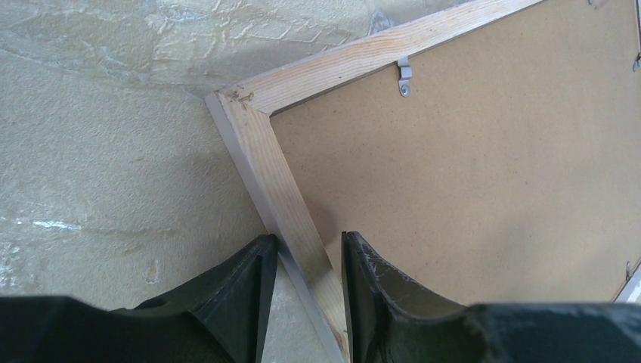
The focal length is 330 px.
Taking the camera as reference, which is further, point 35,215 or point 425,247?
point 425,247

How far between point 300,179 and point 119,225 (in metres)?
0.08

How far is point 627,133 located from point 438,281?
0.891 ft

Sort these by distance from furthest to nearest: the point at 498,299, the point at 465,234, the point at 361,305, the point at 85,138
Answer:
the point at 498,299 → the point at 465,234 → the point at 85,138 → the point at 361,305

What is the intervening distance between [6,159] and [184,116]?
0.190ft

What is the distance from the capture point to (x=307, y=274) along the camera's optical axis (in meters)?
0.14

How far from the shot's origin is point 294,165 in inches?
5.98

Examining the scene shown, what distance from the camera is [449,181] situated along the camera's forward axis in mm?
199

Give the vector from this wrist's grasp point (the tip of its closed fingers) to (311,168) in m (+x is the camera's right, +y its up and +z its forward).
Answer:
(0.001, 0.033, 0.008)

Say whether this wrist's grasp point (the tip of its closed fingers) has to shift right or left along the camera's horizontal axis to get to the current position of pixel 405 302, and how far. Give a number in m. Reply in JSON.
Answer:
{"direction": "right", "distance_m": 0.026}

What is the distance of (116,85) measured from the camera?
121 millimetres

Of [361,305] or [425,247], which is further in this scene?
[425,247]

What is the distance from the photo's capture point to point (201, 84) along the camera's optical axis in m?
0.14

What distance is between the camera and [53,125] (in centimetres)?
11.2

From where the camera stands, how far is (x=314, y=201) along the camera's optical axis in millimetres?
158

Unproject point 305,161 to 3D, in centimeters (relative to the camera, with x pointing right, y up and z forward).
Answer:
(-1.0, 1.1, 15.4)

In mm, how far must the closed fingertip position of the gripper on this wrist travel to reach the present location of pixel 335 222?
21

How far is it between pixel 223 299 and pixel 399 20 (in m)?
0.17

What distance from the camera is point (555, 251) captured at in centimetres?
26.1

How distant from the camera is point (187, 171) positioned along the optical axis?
5.29 inches

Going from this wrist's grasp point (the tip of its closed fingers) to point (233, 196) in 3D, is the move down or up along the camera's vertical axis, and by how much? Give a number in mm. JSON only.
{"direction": "up", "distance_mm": 20}

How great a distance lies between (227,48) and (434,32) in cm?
11.1

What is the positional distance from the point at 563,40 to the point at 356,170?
21.6 cm

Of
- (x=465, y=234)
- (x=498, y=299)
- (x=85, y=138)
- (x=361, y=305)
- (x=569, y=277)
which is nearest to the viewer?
(x=361, y=305)

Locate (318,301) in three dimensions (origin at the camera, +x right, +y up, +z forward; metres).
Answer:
(-0.003, -0.053, 0.148)

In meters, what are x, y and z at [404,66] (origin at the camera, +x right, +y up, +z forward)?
(0.042, 0.063, 0.175)

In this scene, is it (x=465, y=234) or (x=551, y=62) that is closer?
(x=465, y=234)
